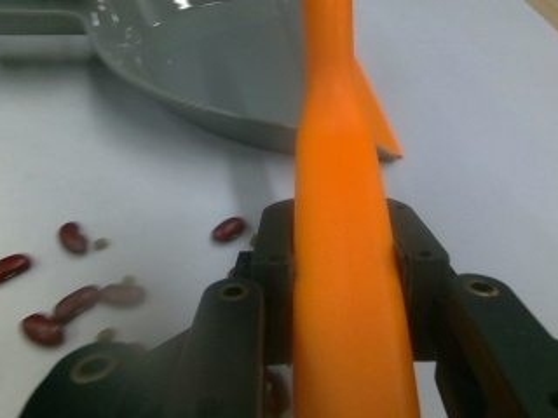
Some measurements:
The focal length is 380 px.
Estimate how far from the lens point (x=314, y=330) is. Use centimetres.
7.0 centimetres

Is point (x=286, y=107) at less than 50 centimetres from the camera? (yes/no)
Yes

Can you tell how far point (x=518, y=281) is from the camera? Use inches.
6.1 inches

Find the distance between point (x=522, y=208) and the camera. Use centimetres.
18.0 centimetres

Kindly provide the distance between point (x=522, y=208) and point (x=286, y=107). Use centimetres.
13.1 centimetres

